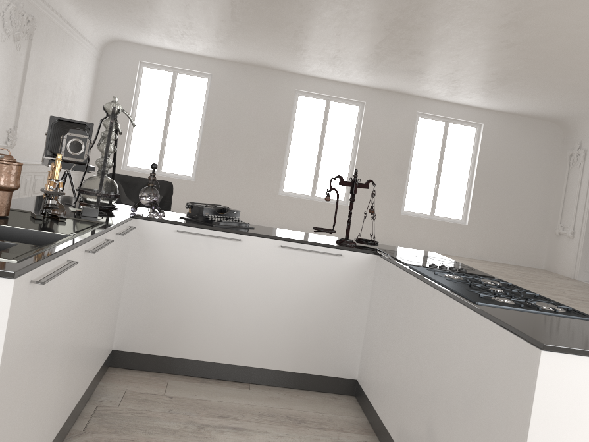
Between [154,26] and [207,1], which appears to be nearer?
[207,1]

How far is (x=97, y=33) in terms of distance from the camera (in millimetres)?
12389

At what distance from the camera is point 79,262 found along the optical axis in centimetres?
220

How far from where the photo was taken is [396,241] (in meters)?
14.7

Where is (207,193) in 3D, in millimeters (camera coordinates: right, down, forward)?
(-2098, -657, 14071)

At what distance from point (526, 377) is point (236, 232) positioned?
2.02 metres

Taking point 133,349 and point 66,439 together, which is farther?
point 133,349

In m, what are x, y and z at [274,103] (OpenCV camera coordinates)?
(-0.48, -2.88, 14.06)

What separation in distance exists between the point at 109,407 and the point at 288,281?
3.86 feet

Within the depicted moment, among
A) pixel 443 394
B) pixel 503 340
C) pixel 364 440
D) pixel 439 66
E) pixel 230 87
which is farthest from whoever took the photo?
pixel 230 87

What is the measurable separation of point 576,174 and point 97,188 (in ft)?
44.9

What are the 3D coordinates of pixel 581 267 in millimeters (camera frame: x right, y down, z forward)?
(6739, 1091, 13706)

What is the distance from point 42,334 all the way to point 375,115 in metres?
13.1

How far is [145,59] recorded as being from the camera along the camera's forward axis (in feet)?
44.7

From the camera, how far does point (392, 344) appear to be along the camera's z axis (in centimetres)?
303

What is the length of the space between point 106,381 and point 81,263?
4.04 ft

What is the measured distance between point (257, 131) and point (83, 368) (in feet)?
38.6

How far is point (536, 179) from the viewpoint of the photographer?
49.1 ft

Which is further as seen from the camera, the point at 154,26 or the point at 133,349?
the point at 154,26

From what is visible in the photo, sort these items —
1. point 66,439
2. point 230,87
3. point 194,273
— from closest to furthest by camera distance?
point 66,439 → point 194,273 → point 230,87

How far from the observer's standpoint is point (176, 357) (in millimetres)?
3475

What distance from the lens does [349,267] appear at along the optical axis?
139 inches

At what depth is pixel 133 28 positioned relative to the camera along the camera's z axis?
39.2 ft
